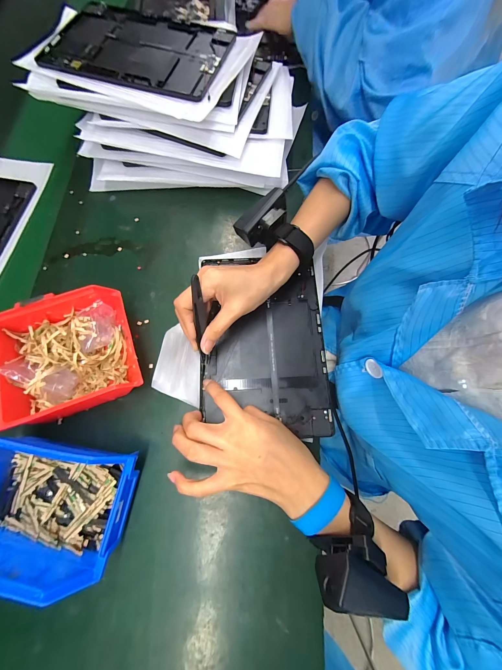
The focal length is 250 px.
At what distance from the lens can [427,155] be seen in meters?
0.212

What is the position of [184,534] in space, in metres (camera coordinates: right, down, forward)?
(-0.070, 0.210, 0.267)

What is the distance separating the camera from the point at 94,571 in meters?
0.228

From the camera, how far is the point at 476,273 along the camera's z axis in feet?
0.547

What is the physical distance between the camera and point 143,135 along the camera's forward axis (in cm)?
35.0

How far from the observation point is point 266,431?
249 millimetres

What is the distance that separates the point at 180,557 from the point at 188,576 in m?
0.018

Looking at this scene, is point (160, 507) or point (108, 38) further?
point (108, 38)

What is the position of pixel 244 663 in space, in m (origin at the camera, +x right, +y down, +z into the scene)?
(-0.006, 0.312, 0.241)

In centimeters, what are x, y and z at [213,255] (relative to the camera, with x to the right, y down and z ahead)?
(-5.3, -11.2, 35.9)

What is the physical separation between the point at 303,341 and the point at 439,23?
1.377 feet

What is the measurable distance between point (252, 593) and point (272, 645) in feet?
0.141

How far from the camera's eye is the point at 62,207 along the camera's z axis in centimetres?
38.5

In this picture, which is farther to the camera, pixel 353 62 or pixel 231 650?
pixel 353 62

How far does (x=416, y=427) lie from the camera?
0.186m

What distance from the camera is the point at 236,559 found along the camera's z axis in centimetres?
26.5

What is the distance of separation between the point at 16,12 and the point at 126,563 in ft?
4.092

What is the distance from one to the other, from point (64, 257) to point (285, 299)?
316 millimetres

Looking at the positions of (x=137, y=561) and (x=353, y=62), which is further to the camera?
(x=353, y=62)

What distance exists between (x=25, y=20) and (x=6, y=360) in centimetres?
103.0

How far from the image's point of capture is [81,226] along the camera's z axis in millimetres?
373
